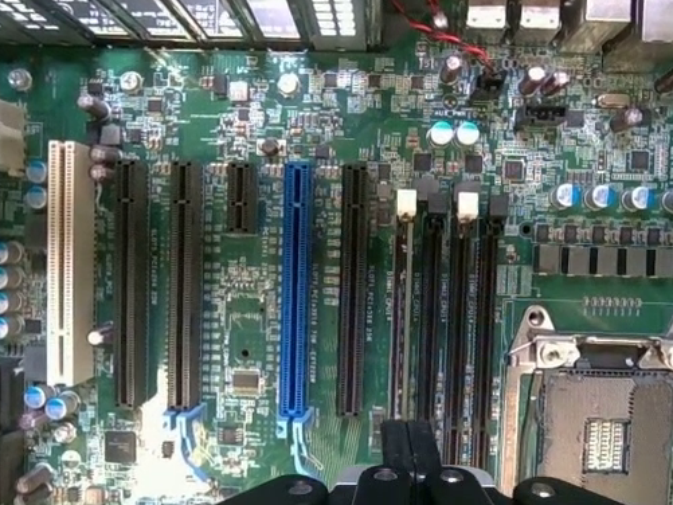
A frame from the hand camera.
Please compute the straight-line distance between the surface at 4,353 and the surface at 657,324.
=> approximately 0.245 m
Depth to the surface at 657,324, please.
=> approximately 0.187 m
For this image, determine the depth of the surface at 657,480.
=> approximately 0.185 m
